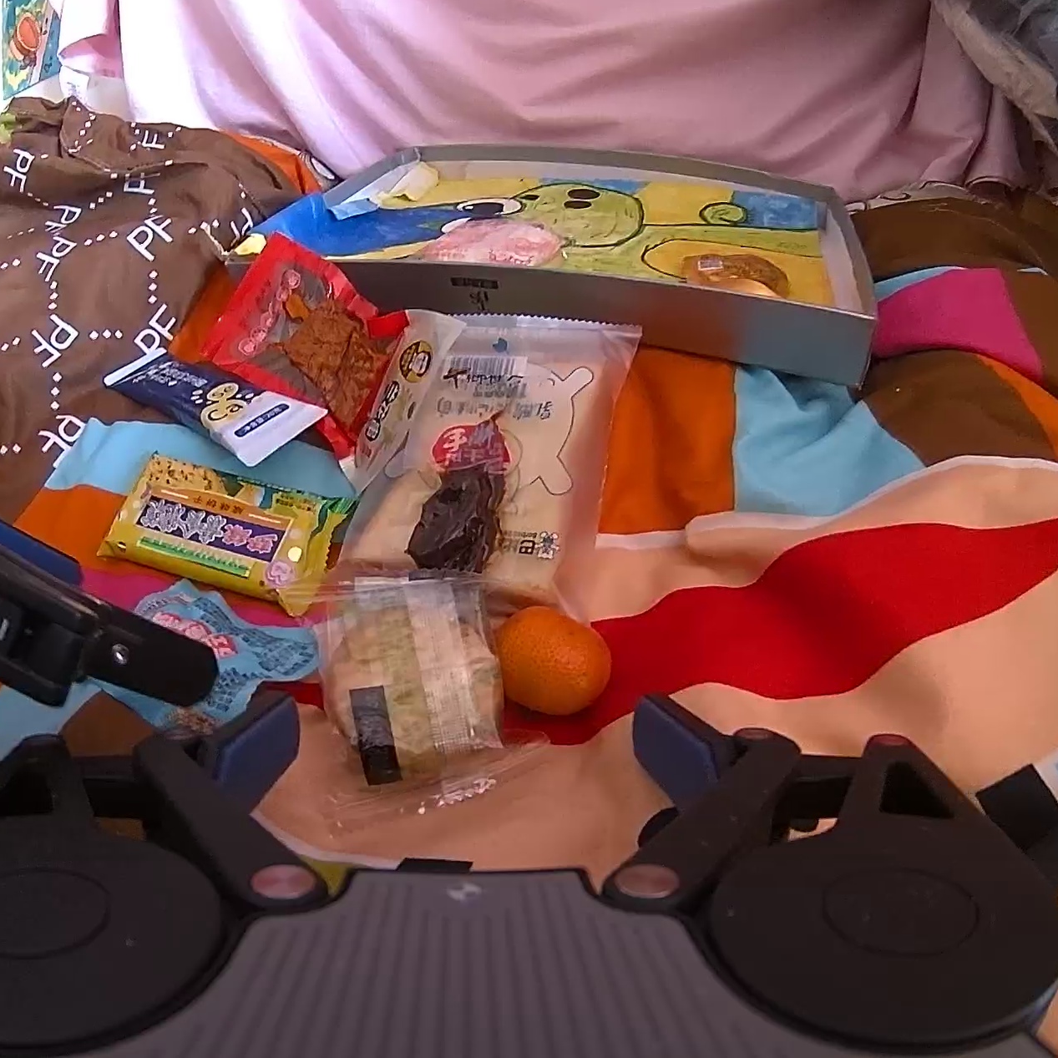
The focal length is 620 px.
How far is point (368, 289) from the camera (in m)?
0.293
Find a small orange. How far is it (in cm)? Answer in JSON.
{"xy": [554, 660], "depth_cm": 17.4}
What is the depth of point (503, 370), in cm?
23.9
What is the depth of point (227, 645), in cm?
20.0
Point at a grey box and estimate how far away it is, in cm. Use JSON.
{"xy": [787, 336], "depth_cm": 22.2}
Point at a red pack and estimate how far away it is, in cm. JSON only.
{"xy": [295, 328], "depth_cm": 29.1}
